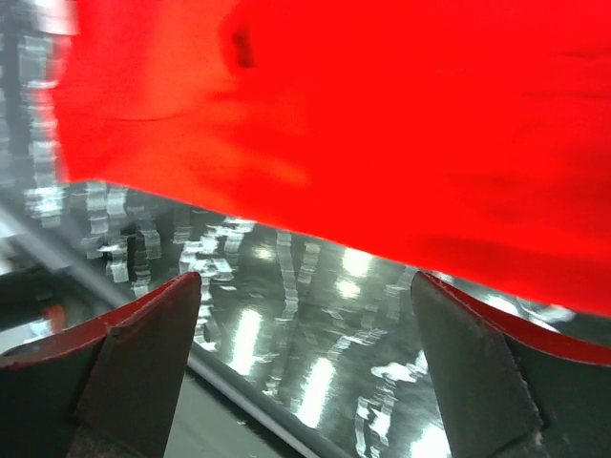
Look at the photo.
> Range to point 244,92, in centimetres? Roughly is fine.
Somewhere near 23 cm.
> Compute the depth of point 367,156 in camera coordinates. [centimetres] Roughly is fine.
Point 367,156 sits about 20 cm away.
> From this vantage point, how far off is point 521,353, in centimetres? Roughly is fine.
About 7 cm.
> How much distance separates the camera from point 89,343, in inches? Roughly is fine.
It's roughly 3 in from the lens.
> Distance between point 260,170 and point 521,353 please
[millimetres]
roughly 187 mm
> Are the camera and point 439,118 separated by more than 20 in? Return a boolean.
False
